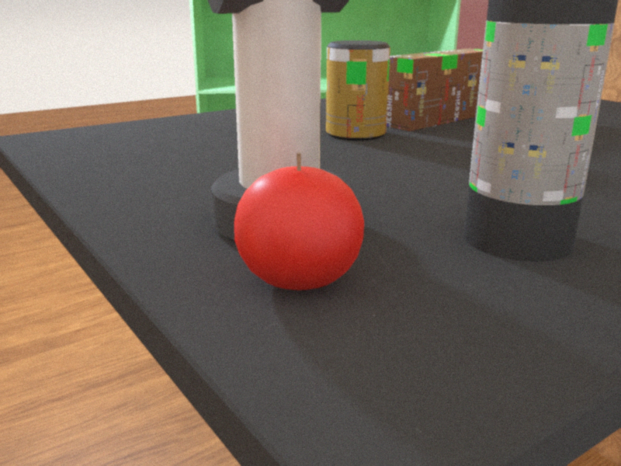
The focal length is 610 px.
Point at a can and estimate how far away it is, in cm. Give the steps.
Position in the image: (357, 89)
Edges: (357, 140), (358, 40)
Apparent span = √((358 − 357)² + (140 − 40)²) = 100 px
Real span ≈ 11.2 cm
Depth = focal length × real span / apparent span = 610 × 11.2 / 100 = 68.3 cm
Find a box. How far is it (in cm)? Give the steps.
Position in the image: (432, 88)
Edges: (434, 52), (434, 125)
Apparent span = 125 − 52 = 73 px
Real span ≈ 9.3 cm
Depth = focal length × real span / apparent span = 610 × 9.3 / 73 = 77.7 cm
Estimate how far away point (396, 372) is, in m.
0.288
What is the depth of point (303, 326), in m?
0.326
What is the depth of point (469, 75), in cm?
82.1
